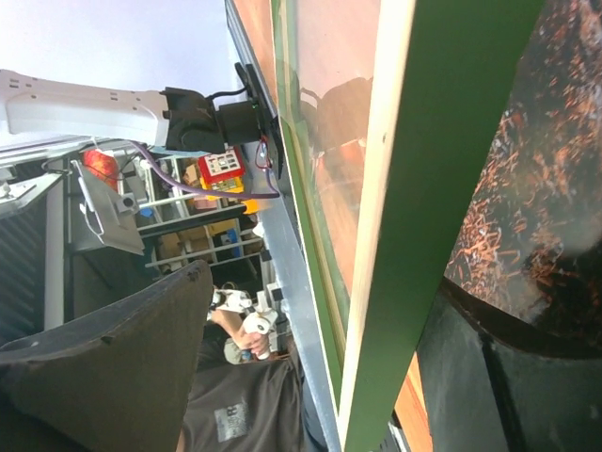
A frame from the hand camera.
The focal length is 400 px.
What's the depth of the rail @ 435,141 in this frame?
About 0.071 m
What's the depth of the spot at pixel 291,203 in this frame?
About 0.588 m
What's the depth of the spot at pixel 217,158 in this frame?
About 0.997 m
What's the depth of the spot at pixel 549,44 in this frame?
About 0.103 m
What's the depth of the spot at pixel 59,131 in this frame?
About 0.511 m
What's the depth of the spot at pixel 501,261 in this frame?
About 0.136 m
